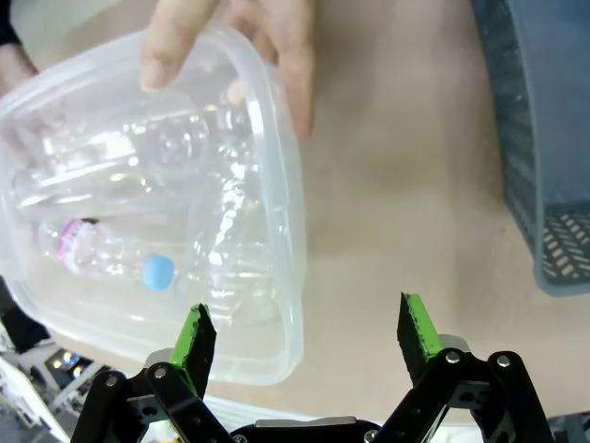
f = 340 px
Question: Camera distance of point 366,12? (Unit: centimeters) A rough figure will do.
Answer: about 26 cm

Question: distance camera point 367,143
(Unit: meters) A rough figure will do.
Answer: about 0.30 m

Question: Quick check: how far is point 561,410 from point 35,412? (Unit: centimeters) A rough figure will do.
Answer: about 234 cm

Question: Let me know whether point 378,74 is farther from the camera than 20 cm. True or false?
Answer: true

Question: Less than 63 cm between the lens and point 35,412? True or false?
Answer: false

